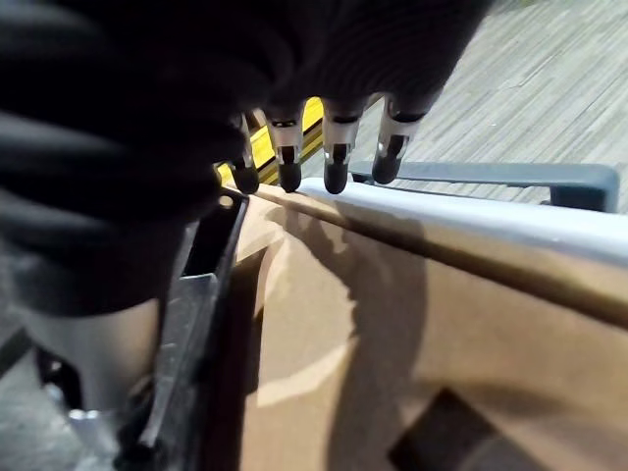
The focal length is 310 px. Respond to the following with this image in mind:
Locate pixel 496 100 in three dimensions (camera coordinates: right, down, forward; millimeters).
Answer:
(679, -515, 1061)

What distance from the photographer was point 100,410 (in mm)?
75

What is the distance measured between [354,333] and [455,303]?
0.035 m

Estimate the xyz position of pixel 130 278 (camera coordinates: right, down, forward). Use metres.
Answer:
(-0.034, 0.006, 0.062)

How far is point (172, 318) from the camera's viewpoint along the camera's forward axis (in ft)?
0.556

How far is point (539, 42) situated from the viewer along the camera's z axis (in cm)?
122.1

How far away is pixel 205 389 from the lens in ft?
0.373

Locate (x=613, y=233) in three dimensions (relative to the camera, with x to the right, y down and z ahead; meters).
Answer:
(0.095, -0.005, 0.091)

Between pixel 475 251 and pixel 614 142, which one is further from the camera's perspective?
pixel 614 142

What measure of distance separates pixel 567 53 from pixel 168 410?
1.557 meters

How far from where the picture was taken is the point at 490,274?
96 mm

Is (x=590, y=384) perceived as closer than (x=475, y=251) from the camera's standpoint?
Yes

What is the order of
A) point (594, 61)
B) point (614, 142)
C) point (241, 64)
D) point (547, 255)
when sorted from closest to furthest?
point (241, 64) → point (547, 255) → point (614, 142) → point (594, 61)

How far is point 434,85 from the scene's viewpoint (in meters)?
0.093

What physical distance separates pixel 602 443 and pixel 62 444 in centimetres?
16.1

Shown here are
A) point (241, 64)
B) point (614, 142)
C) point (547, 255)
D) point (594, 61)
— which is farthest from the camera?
point (594, 61)

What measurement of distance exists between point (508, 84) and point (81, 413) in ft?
4.742

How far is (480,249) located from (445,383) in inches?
2.34

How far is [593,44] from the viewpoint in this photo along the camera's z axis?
1013 mm

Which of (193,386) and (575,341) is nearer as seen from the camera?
(575,341)

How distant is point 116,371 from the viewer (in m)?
0.072

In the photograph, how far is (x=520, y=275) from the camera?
0.086 meters
